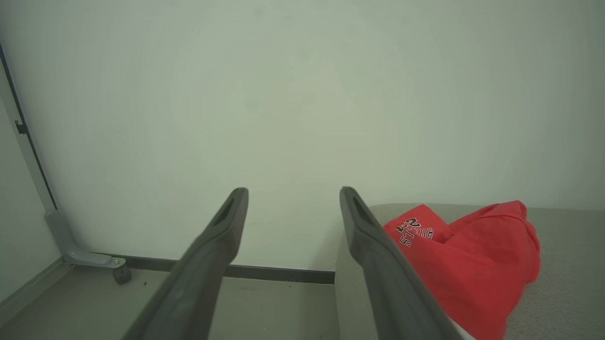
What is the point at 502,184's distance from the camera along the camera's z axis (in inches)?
21.81

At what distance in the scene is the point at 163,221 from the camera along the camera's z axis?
0.700 metres

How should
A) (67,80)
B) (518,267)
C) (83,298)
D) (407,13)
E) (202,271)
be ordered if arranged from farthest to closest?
1. (83,298)
2. (67,80)
3. (407,13)
4. (518,267)
5. (202,271)

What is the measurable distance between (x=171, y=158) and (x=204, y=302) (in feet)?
2.107

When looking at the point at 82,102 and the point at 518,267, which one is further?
the point at 82,102

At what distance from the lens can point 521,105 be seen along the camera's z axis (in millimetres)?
477

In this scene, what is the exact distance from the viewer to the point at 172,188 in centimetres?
65.1

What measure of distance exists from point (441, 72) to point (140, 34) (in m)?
0.657

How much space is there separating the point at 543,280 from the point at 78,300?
1.074m

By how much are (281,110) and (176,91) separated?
253mm

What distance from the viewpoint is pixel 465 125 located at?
0.509m

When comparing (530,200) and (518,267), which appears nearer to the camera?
(518,267)

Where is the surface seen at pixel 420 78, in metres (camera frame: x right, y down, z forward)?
(0.252, -0.235, 0.482)

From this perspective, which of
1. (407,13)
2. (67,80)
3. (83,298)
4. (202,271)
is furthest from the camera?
(83,298)

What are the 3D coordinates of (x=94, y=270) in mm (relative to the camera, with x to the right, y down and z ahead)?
(-699, 276, 765)

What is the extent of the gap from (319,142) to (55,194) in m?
0.825

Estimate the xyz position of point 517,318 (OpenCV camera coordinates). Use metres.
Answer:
(0.250, 0.148, 0.254)

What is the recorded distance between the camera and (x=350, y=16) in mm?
452

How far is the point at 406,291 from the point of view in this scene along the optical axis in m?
0.063

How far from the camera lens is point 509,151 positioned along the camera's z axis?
1.704 ft

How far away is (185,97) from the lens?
0.548 meters

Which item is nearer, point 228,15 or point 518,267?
point 518,267

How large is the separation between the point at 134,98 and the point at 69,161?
307mm
